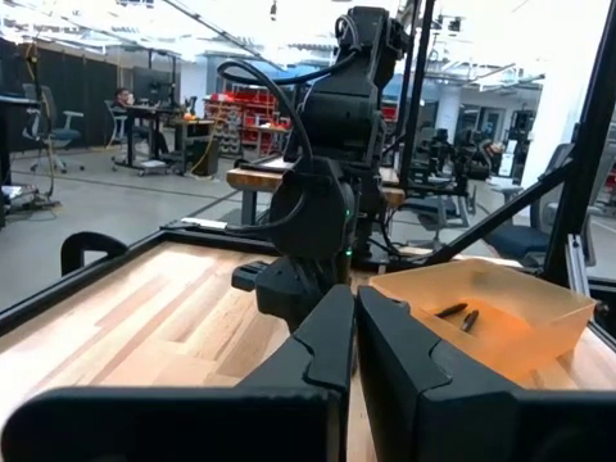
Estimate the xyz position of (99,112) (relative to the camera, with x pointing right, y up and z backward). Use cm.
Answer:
(-255.3, 145.4, -516.8)

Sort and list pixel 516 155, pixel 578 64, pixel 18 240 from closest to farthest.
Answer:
pixel 18 240, pixel 578 64, pixel 516 155

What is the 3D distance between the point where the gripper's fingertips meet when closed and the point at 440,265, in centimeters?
52.7

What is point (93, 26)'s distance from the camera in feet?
16.165

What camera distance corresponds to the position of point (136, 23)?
492.6 centimetres

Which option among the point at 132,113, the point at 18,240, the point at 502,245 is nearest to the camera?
the point at 502,245

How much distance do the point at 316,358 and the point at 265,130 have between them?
15.755ft

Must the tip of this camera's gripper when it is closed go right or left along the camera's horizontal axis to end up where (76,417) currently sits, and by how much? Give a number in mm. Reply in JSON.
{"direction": "left", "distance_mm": 34}

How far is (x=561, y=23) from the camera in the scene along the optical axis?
3.925 m

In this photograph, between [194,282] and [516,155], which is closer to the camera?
[194,282]

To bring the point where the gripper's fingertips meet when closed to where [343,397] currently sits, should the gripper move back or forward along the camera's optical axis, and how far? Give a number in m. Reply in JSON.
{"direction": "back", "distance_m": 0.048}

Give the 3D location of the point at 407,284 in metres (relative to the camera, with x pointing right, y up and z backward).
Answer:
(0.135, -0.072, -0.560)

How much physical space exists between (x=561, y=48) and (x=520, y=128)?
2.676 feet

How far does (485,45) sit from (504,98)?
1.926ft

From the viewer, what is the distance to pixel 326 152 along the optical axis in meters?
0.364

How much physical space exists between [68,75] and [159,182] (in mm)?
1519

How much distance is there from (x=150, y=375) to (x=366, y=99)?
0.322 m

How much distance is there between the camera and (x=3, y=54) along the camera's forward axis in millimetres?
3790

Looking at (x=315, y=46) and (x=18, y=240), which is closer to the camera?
(x=18, y=240)

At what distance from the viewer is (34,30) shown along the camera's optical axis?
470.3 centimetres

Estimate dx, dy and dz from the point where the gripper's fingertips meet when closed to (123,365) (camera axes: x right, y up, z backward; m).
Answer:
(-0.194, -0.111, -0.300)

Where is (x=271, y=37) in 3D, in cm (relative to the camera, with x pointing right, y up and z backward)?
(-40.6, 215.9, -466.8)

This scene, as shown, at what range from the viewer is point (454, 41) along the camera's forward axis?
4313 mm

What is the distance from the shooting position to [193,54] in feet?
16.258

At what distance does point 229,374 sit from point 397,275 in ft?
0.834

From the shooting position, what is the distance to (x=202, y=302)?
55.4 centimetres

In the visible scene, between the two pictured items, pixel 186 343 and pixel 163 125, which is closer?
pixel 186 343
